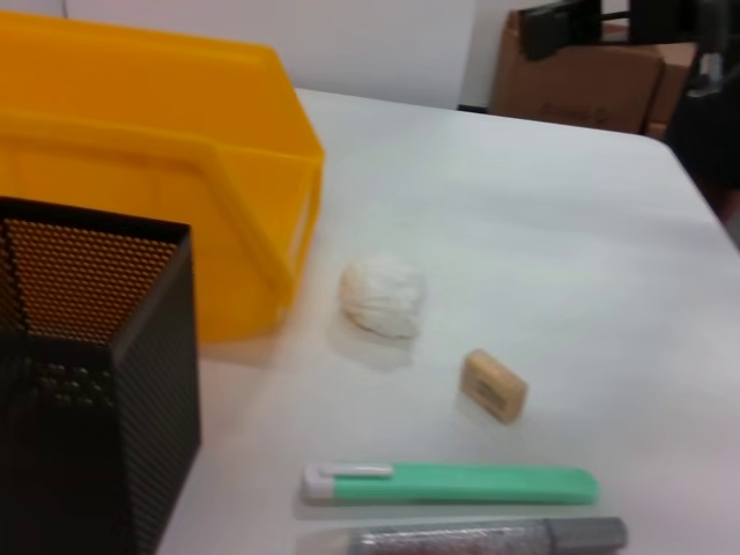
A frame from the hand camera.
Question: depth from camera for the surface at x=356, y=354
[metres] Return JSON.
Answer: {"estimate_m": 0.387}

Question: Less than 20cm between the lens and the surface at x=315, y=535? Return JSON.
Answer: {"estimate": false}

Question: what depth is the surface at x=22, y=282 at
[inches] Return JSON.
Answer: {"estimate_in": 10.8}

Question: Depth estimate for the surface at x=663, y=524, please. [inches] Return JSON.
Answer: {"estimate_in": 12.3}

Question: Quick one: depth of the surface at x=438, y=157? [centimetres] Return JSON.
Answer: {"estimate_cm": 61.6}

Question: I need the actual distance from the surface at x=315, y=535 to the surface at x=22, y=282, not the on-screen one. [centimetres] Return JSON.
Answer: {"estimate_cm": 15.3}

